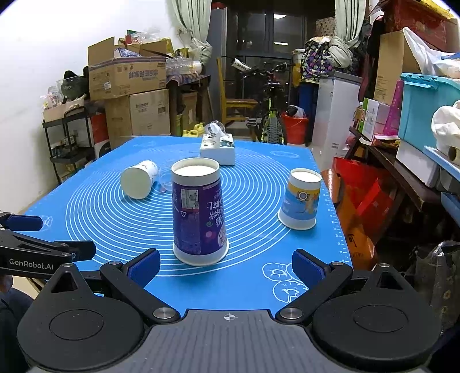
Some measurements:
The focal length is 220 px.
[request] If the white cup near (139, 179) is nudged a bit to the left in the camera view, does the horizontal gap between it and the shorter blue-and-yellow cup near (300, 199) shrink?
[reply] no
[request] Would the tall purple cup near (198, 215) need a longer hook than the white cup near (139, 179) to pull it in to the camera?
[reply] no
[request] Which half of a non-mirrored copy of this photo contains the white cup near (139, 179), right or left?
[reply] left
[request] If the true camera distance of the tall purple cup near (198, 215) were mistakenly recorded as the distance of the white cup near (139, 179), would the recorded value for the white cup near (139, 179) be too high or too low?
[reply] too low
[request] If the arm is centered on the tall purple cup near (198, 215) and needs to be centered on the shorter blue-and-yellow cup near (300, 199), does it move right or left in the camera view?
[reply] right
